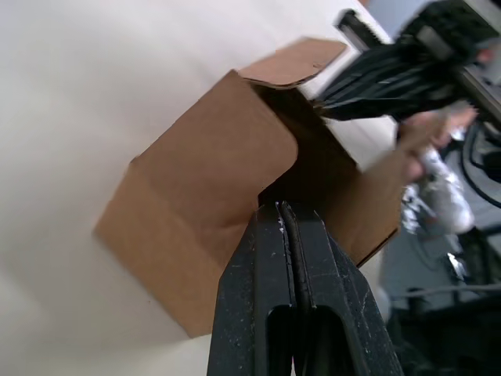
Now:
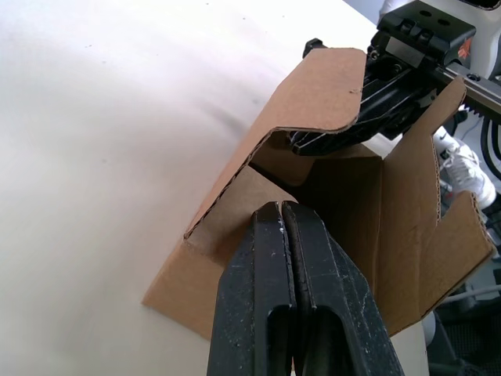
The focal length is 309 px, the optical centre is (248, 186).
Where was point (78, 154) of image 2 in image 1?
[120, 78]
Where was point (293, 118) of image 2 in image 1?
[307, 68]
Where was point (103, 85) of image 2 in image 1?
[147, 28]
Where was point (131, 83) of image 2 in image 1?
[170, 32]
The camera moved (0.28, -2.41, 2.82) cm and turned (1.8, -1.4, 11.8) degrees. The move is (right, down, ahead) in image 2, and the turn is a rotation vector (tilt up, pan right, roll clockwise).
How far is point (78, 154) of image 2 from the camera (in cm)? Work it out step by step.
In image 1: (120, 78)
Lens distortion: small
With the camera's turn undone = (120, 78) rotated by (-1.8, 1.4, -11.8) degrees = (112, 117)
Shift in y = 117 - 154 = -37 px
Pixels from centre = 117 - 186 = -69 px
Depth = (focal length * move down - pixels from centre * move ahead) / shift = (309 * (-2.41) - (-69) * 2.82) / (-37) = (-744.69 - (-194.58)) / (-37) = -550.11 / (-37) = 14.9 cm
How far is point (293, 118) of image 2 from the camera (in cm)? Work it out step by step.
In image 1: (307, 68)
Lens distortion: small
With the camera's turn undone = (307, 68) rotated by (-1.8, 1.4, -11.8) degrees = (290, 68)
Shift in y = 68 - 118 = -50 px
Pixels from centre = 68 - 186 = -118 px
Depth = (focal length * move down - pixels from centre * move ahead) / shift = (309 * (-2.41) - (-118) * 2.82) / (-50) = (-744.69 - (-332.76)) / (-50) = -411.93 / (-50) = 8.2 cm
